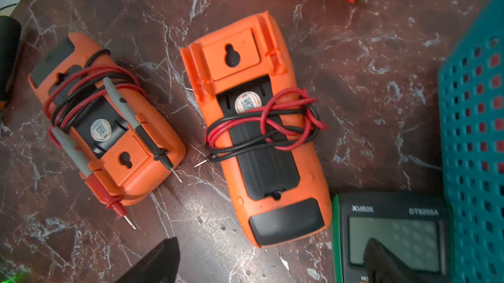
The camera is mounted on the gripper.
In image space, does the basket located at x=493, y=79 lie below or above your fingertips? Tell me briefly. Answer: The basket located at x=493, y=79 appears above the fingertips in the photo.
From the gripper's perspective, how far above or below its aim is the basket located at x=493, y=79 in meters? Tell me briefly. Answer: Target offset 0.07 meters up.
